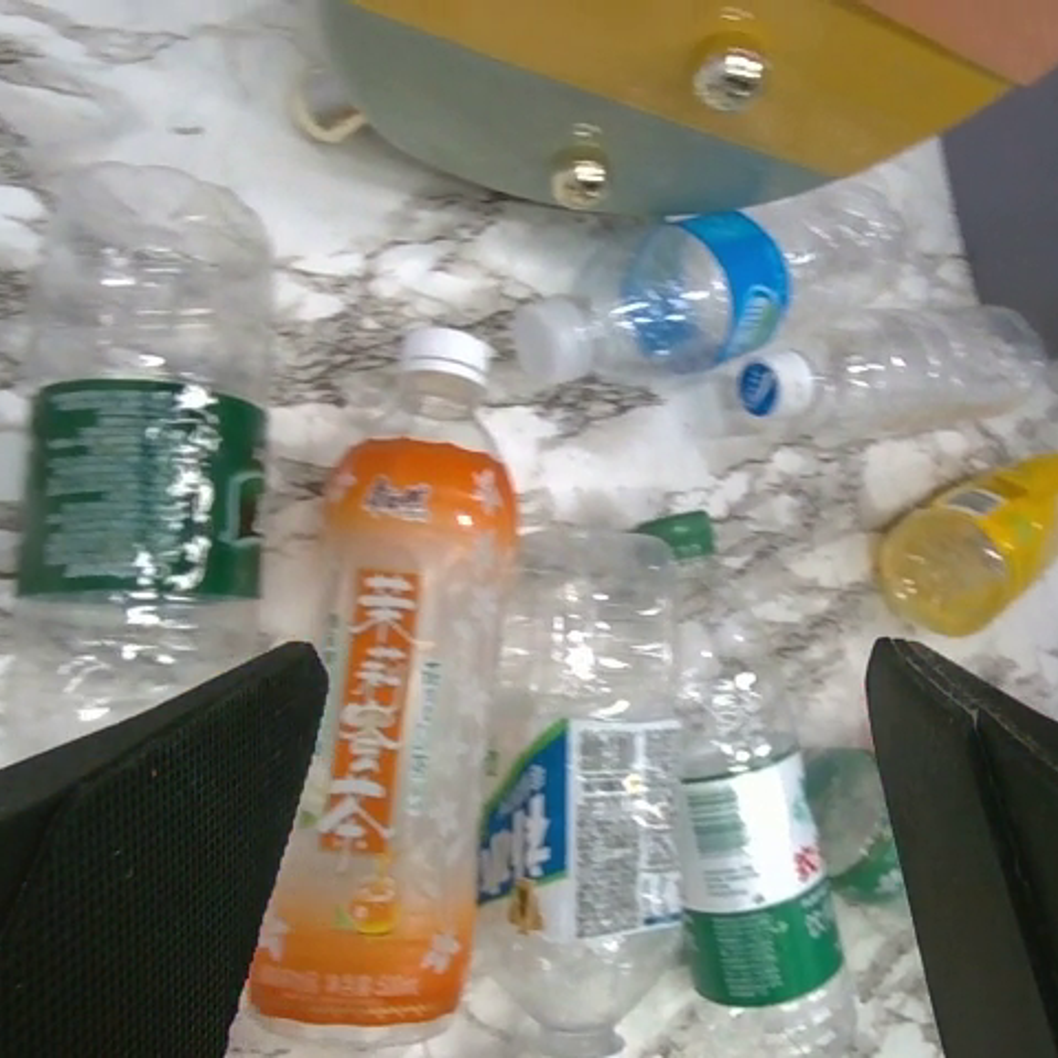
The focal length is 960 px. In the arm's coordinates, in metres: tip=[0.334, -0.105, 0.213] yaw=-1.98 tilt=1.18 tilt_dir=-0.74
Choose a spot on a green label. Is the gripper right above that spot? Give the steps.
Green label: at (146, 479)
Where the gripper would land: (228, 694)
Error right in the picture ~ -0.040 m
Error up in the picture ~ 0.051 m
Picture right, in the arm's axes = (cos(yaw), sin(yaw)) = (cos(-1.98), sin(-1.98)) = (-0.398, -0.917)
Picture up, in the arm's axes = (-sin(yaw), cos(yaw)) = (0.917, -0.398)
Move = error right * picture right + error up * picture up = -0.040 * (-0.398, -0.917) + 0.051 * (0.917, -0.398) = (0.063, 0.016) m
Goal = tip + move = (0.334, -0.105) + (0.063, 0.016) = (0.397, -0.089) m
Distance to move = sqrt(0.063**2 + 0.016**2) = 0.065 m
Lined up (within 0.02 m)? 0.065 >= 0.02, so no
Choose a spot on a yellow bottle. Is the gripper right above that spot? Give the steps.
Yellow bottle: at (977, 541)
Where the gripper would land: (228, 694)
Error right in the picture ~ 0.330 m
Error up in the picture ~ 0.077 m
Picture right, in the arm's axes = (cos(yaw), sin(yaw)) = (cos(-1.98), sin(-1.98)) = (-0.398, -0.917)
Picture up, in the arm's axes = (-sin(yaw), cos(yaw)) = (0.917, -0.398)
Move = error right * picture right + error up * picture up = 0.330 * (-0.398, -0.917) + 0.077 * (0.917, -0.398) = (-0.061, -0.333) m
Goal = tip + move = (0.334, -0.105) + (-0.061, -0.333) = (0.273, -0.438) m
Distance to move = sqrt((-0.061)**2 + (-0.333)**2) = 0.339 m
Lined up (within 0.02 m)? 0.339 >= 0.02, so no
